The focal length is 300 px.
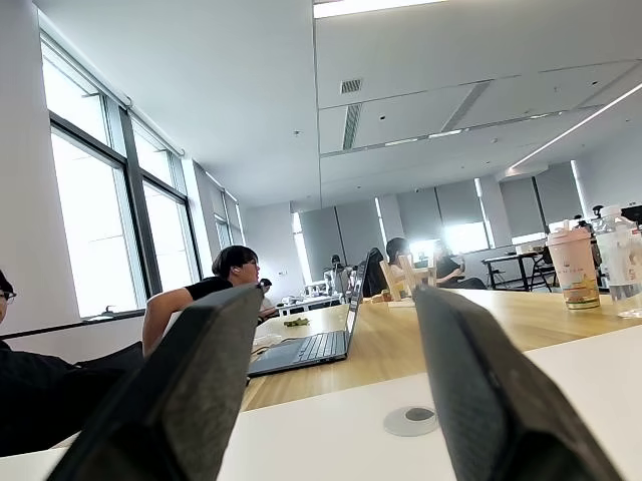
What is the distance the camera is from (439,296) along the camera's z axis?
0.252ft

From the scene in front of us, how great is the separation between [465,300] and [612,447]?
24.9 cm

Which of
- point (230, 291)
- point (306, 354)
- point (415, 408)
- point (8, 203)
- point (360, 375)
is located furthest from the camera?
point (8, 203)

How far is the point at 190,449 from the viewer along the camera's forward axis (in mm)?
58

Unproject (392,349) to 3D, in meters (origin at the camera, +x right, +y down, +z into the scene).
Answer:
(0.129, 0.176, 0.609)

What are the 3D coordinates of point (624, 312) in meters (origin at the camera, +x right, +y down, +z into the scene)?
(0.487, 0.083, 0.495)

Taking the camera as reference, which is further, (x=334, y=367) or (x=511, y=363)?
(x=334, y=367)

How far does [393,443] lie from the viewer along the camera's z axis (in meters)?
0.263

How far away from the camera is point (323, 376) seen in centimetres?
53.9

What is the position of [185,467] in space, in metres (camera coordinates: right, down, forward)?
(-0.027, 0.039, 0.057)

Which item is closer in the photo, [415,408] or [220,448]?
[220,448]

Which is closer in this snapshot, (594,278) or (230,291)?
(230,291)

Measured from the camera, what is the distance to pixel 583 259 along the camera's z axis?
575mm

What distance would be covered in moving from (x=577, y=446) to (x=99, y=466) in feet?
0.225

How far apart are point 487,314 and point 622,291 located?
0.615 metres

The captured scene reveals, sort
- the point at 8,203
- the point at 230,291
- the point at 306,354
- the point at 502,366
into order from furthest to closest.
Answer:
the point at 8,203
the point at 306,354
the point at 230,291
the point at 502,366

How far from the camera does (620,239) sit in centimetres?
48.5

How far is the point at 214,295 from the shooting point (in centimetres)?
8.3

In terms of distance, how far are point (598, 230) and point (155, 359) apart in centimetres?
68.1

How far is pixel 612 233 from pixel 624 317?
0.456 feet

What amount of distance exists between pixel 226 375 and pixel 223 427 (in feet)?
0.040

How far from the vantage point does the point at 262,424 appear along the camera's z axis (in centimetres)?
35.2

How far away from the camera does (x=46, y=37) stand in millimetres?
1829
